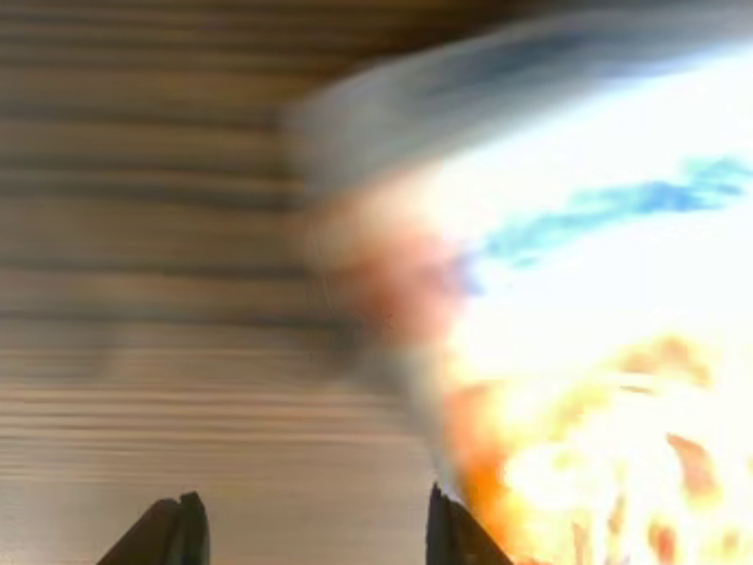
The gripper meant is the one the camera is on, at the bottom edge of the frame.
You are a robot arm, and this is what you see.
<question>Report the crinkled orange-and-white plastic snack packet @ (644, 186)'s offset above or below the gripper's aim line in the tool frame. Measure in millimeters.</question>
<answer>45 millimetres up</answer>
